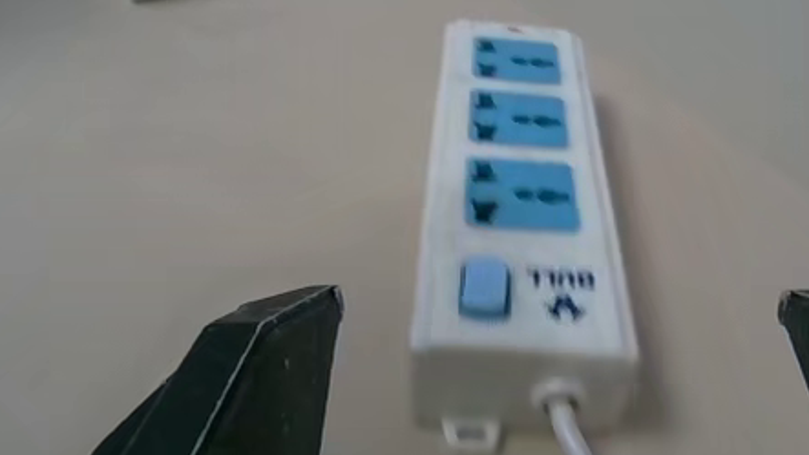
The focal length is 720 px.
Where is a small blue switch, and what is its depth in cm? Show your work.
Pixel: (483, 285)
Edge pixels: (459, 288), (510, 288)
Size in the image = 510 - 459 = 51 px
True size ≈ 1.2 cm
Distance = focal length · true size / size in the image = 720 · 1.2 / 51 = 16.9 cm
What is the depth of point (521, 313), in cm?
17.3
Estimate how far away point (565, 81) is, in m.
0.255
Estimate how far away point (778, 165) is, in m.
0.284
